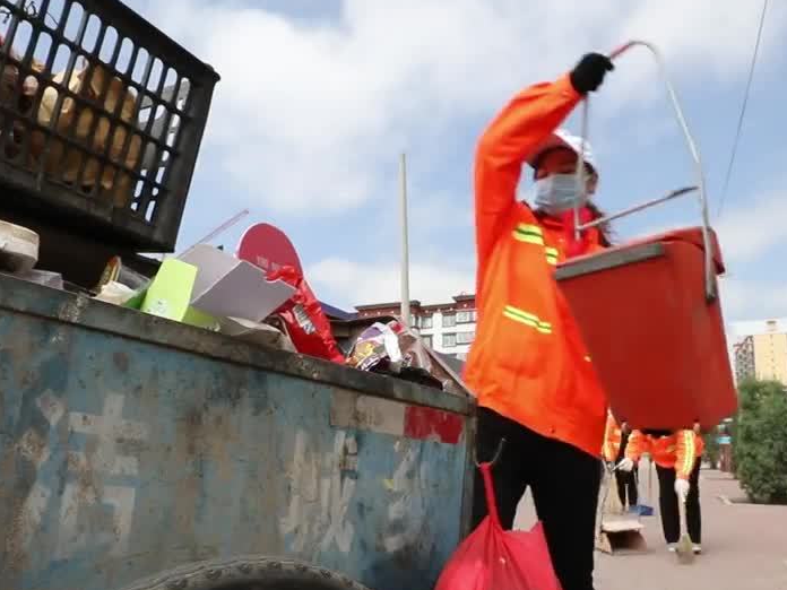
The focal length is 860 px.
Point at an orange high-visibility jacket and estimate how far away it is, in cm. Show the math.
Location: (526, 288)
Edges: (511, 101), (543, 434)
Size in the image = sqrt((543 - 511)^2 + (434 - 101)^2) = 335 px
True size: about 70.3 cm
Depth = focal length * true size / size in the image = 860 * 70.3 / 335 = 180.5 cm
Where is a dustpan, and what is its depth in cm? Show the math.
Location: (660, 307)
Edges: (631, 41), (668, 430)
Size in the image = sqrt((668 - 631)^2 + (430 - 41)^2) = 391 px
True size: about 66.3 cm
Depth = focal length * true size / size in the image = 860 * 66.3 / 391 = 145.8 cm
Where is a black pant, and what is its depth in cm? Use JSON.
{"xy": [558, 518], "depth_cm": 188.8}
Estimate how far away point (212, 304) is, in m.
1.160
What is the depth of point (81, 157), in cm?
144.3
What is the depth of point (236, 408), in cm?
111.8
